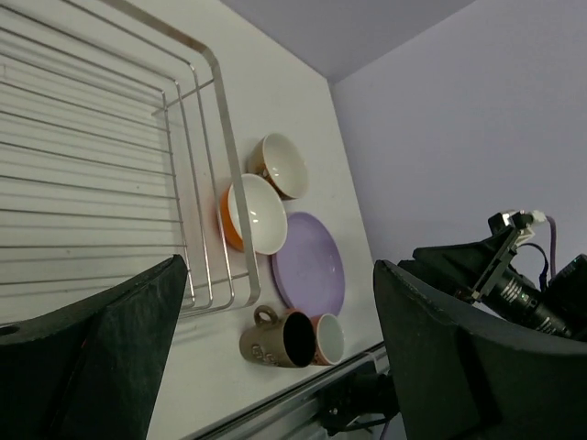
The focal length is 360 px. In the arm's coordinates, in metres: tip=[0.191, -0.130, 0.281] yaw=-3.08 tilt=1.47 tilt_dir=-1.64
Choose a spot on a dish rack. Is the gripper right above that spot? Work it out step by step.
Dish rack: pixel (119, 159)
Where the gripper would land: (27, 343)
Gap right in the picture: about 0.022 m
Gap up in the picture: about 0.209 m
Picture right, in the arm's axes = (cos(yaw), sin(yaw)) = (cos(-3.08), sin(-3.08)) = (-0.998, -0.062)
Picture up, in the arm's axes = (-sin(yaw), cos(yaw)) = (0.062, -0.998)
Move = gap right * picture right + gap up * picture up = 0.022 * (-0.998, -0.062) + 0.209 * (0.062, -0.998) = (-0.009, -0.210) m
New position = tip + move = (0.191, -0.130) + (-0.009, -0.210) = (0.182, -0.340) m
Length of the move = sqrt((-0.009)^2 + (-0.210)^2) = 0.210 m
Lined up (within 0.02 m)? 0.210 >= 0.02, so no
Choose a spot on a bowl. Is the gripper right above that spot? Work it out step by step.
Bowl: pixel (268, 217)
Where the gripper would land: (27, 343)
Gap right in the picture: about 0.242 m
Gap up in the picture: about 0.225 m
Picture right, in the arm's axes = (cos(yaw), sin(yaw)) = (cos(-3.08), sin(-3.08)) = (-0.998, -0.062)
Picture up, in the arm's axes = (-sin(yaw), cos(yaw)) = (0.062, -0.998)
Move = gap right * picture right + gap up * picture up = 0.242 * (-0.998, -0.062) + 0.225 * (0.062, -0.998) = (-0.228, -0.240) m
New position = tip + move = (0.191, -0.130) + (-0.228, -0.240) = (-0.037, -0.370) m
Length of the move = sqrt((-0.228)^2 + (-0.240)^2) = 0.331 m
Lined up (within 0.02 m)? 0.331 >= 0.02, so no
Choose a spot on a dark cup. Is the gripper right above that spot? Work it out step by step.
Dark cup: pixel (282, 341)
Where the gripper would land: (27, 343)
Gap right in the picture: about 0.224 m
Gap up in the picture: about 0.031 m
Picture right, in the arm's axes = (cos(yaw), sin(yaw)) = (cos(-3.08), sin(-3.08)) = (-0.998, -0.062)
Picture up, in the arm's axes = (-sin(yaw), cos(yaw)) = (0.062, -0.998)
Move = gap right * picture right + gap up * picture up = 0.224 * (-0.998, -0.062) + 0.031 * (0.062, -0.998) = (-0.222, -0.045) m
New position = tip + move = (0.191, -0.130) + (-0.222, -0.045) = (-0.031, -0.175) m
Length of the move = sqrt((-0.222)^2 + (-0.045)^2) = 0.227 m
Lined up (within 0.02 m)? 0.227 >= 0.02, so no
